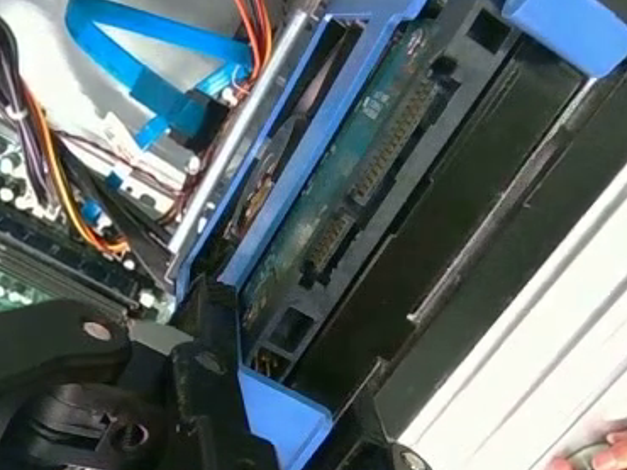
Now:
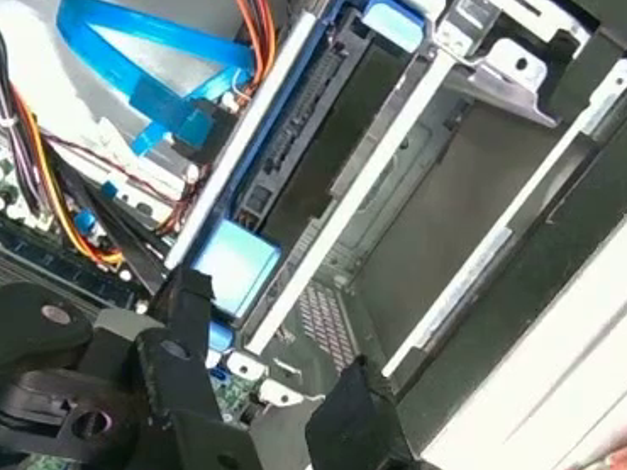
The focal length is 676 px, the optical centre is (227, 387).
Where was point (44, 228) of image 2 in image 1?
[51, 218]
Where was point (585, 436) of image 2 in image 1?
[576, 421]
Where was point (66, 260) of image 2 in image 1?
[73, 249]
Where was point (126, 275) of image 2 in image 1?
[130, 264]
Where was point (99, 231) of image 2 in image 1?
[104, 221]
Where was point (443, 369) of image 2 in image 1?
[429, 345]
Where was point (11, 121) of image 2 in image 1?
[21, 114]
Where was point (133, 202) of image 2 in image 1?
[136, 194]
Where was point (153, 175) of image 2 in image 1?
[155, 167]
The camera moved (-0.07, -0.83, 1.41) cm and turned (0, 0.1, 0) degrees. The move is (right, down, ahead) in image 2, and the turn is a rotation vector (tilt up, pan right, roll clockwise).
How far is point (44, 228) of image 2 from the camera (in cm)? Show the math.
In image 1: (51, 218)
Lens distortion: small
With the camera's turn undone = (51, 218) rotated by (0, -0.1, 0) degrees = (50, 218)
Shift in y = 218 - 228 = -10 px
Pixels from centre = 218 - 387 = -169 px
Depth = (focal length · move down - pixels from centre · move ahead) / shift = (676 · (-0.83) - (-169) · 1.41) / (-10) = (-561.08 - (-238.29)) / (-10) = -322.79 / (-10) = 32.3 cm
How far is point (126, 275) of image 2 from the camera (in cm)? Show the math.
In image 1: (130, 264)
Lens distortion: small
With the camera's turn undone = (130, 264) rotated by (0, -0.1, 0) degrees = (129, 264)
Shift in y = 264 - 275 = -11 px
Pixels from centre = 264 - 387 = -123 px
Depth = (focal length · move down - pixels from centre · move ahead) / shift = (676 · (-0.83) - (-123) · 1.41) / (-11) = (-561.08 - (-173.43)) / (-11) = -387.65 / (-11) = 35.2 cm
